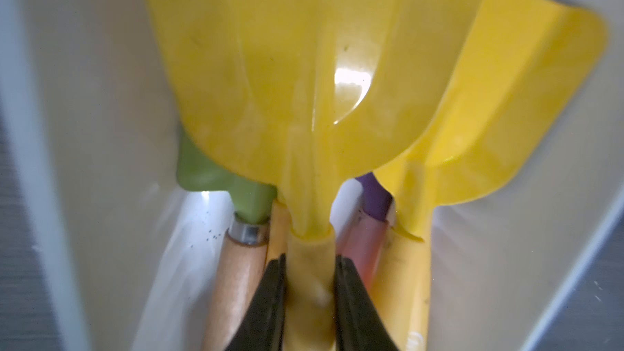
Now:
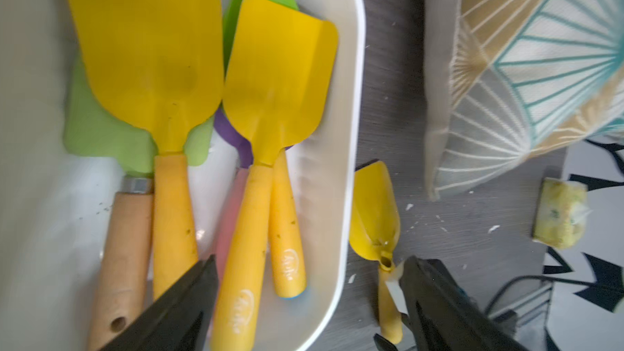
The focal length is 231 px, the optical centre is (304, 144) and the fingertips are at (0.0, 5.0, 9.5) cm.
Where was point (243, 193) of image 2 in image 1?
[375, 263]
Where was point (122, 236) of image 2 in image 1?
[232, 290]
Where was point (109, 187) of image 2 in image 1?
[219, 215]
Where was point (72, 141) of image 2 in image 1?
[186, 177]
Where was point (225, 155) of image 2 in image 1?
[347, 187]
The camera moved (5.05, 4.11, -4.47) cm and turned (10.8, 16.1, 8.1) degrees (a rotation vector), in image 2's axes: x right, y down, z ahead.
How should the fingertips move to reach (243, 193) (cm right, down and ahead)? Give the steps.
Same point in image 1: (375, 263)
Lens distortion: small
Without the rotation = (375, 263) rotated by (-10.8, -16.1, -8.1) degrees = (332, 308)
Shift in y = 308 − 193 = 115 px
Pixels from centre = 308 − 144 = 164 px
Depth = (focal length × move down − pixels from centre × move ahead) ÷ shift = (231 × 4.11 − 164 × (-4.47)) ÷ 115 = (949.41 − (-733.08)) ÷ 115 = 1682.49 ÷ 115 = 14.6 cm
Right of the camera ≈ -3.8 cm
Down from the camera ≈ 2.9 cm
Offset = (right, down, depth) − fingertips = (-3.8, 2.9, 14.6) − (0.0, 5.0, 9.5) = (-3.8, -2.1, 5.1) cm
Between the fingers? no
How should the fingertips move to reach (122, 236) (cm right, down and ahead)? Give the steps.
Same point in image 1: (232, 290)
Lens distortion: small
Without the rotation = (232, 290) rotated by (-10.8, -16.1, -8.1) degrees = (164, 407)
Shift in y = 407 − 236 = 171 px
Pixels from centre = 407 − 144 = 263 px
Depth = (focal length × move down − pixels from centre × move ahead) ÷ shift = (231 × 4.11 − 263 × (-4.47)) ÷ 171 = (949.41 − (-1175.61)) ÷ 171 = 2125.02 ÷ 171 = 12.4 cm
Right of the camera ≈ -9.8 cm
Down from the camera ≈ 4.7 cm
Offset = (right, down, depth) − fingertips = (-9.8, 4.7, 12.4) − (0.0, 5.0, 9.5) = (-9.8, -0.3, 2.9) cm
Between the fingers? no
